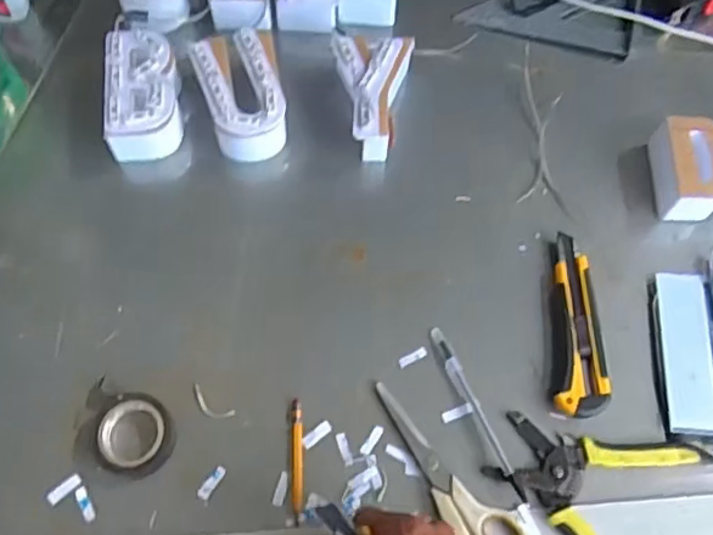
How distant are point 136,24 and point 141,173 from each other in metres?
0.135

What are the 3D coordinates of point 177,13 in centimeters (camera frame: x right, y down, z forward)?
(-17.3, -24.5, 68.0)

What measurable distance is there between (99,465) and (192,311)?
13.7 centimetres

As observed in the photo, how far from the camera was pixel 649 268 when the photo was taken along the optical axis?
0.613 metres

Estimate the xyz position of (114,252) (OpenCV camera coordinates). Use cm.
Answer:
(-20.9, -1.3, 60.9)

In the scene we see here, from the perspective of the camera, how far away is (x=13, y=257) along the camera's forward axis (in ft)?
1.971

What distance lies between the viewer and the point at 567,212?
2.057 ft

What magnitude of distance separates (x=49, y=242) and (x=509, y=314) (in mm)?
400

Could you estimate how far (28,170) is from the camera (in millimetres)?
644

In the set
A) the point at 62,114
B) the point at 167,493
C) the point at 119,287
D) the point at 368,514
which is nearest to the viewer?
the point at 368,514

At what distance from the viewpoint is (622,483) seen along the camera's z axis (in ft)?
1.755

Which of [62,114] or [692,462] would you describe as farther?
[62,114]

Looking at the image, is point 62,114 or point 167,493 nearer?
point 167,493

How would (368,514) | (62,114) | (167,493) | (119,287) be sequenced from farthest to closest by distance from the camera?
(62,114) > (119,287) > (167,493) > (368,514)

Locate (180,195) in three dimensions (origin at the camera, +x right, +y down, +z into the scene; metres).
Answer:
(-0.161, -0.066, 0.644)

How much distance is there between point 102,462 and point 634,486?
0.402 metres

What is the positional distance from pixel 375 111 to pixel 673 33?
0.341 m

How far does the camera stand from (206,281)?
1.953 feet

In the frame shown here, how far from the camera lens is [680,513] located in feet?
1.747

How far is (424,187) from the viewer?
64.8cm

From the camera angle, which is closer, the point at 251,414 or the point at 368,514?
the point at 368,514

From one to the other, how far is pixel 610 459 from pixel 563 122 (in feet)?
1.010

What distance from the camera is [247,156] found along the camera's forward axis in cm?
63.8
